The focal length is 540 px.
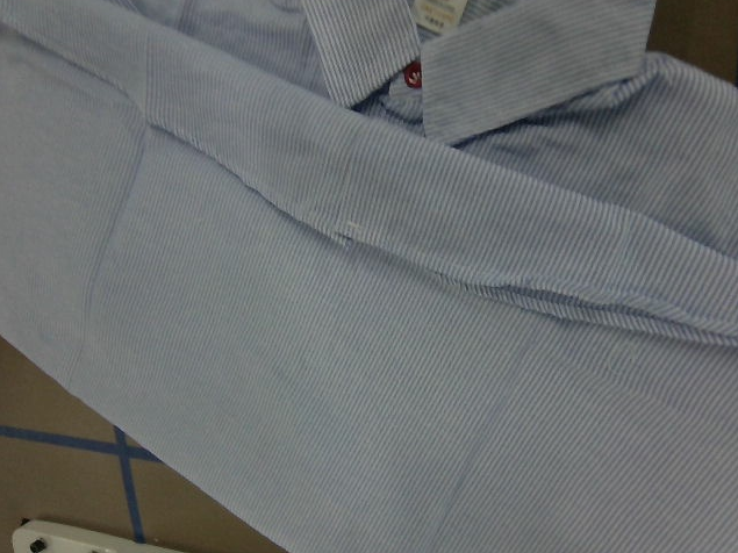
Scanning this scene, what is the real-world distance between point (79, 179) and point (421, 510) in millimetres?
299

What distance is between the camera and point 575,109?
245mm

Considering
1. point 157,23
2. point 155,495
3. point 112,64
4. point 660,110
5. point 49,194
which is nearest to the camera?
point 660,110

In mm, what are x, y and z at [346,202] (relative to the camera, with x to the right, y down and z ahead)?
(-12, -39, 281)

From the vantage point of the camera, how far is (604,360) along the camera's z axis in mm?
257

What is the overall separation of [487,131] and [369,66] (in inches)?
2.69

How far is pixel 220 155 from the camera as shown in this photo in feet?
1.01

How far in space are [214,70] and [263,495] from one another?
252 millimetres

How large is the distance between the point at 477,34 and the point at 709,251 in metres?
0.14

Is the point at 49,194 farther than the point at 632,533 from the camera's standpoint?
Yes

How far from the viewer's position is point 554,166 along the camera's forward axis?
258mm

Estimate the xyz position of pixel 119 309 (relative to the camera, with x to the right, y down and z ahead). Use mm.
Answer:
(-168, 22, 362)

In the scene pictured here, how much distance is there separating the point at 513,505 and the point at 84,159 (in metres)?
0.33

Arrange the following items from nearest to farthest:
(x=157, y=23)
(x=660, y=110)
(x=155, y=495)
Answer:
(x=660, y=110) < (x=157, y=23) < (x=155, y=495)

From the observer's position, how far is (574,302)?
25.1cm

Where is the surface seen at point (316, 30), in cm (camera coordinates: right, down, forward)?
(-2.6, -12.5, 27.2)

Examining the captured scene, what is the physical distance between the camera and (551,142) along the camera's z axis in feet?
0.84

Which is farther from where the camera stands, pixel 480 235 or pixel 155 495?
pixel 155 495

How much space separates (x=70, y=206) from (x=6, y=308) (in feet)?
0.36

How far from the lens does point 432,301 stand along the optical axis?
11.24 inches

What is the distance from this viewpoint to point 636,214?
239 millimetres

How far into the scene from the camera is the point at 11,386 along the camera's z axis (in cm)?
42.6
